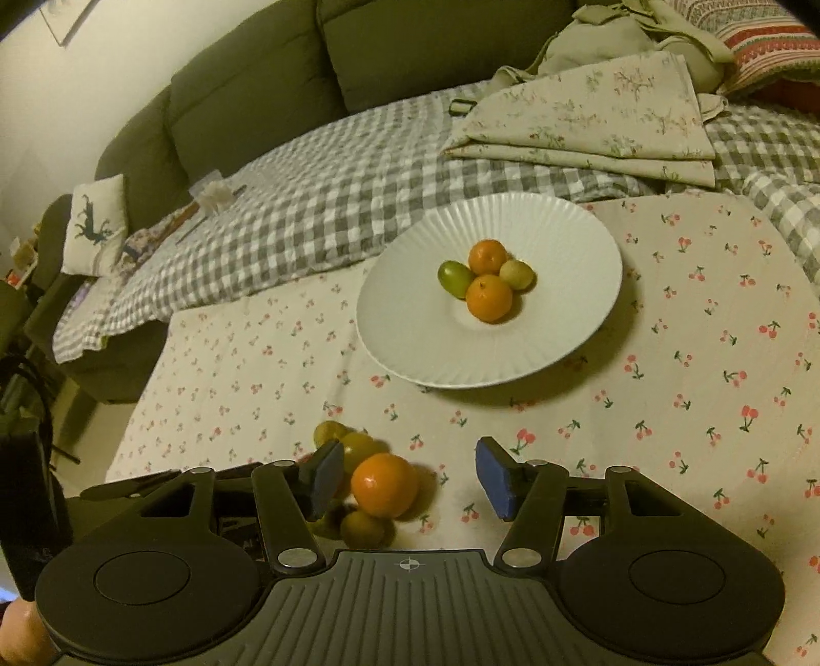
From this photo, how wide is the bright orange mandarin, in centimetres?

4.0

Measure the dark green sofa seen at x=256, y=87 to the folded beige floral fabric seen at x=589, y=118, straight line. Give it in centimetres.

83.5

